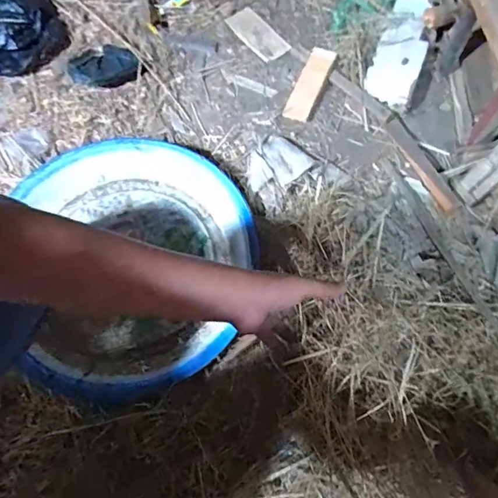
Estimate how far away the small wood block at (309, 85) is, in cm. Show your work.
Edge pixels: (327, 50), (294, 120)
True size ≈ 14.0 cm
Size in the image = sqrt((327 - 294)^2 + (120 - 50)^2) = 77 px
Focal length ≈ 440 px
Depth = focal length * true size / size in the image = 440 * 14.0 / 77 = 80.0 cm
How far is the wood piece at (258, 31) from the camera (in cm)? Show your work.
Edge pixels: (234, 13), (280, 57)
True size ≈ 11.8 cm
Size in the image = sqrt((280 - 234)^2 + (57 - 13)^2) = 64 px
Depth = focal length * true size / size in the image = 440 * 11.8 / 64 = 81.1 cm
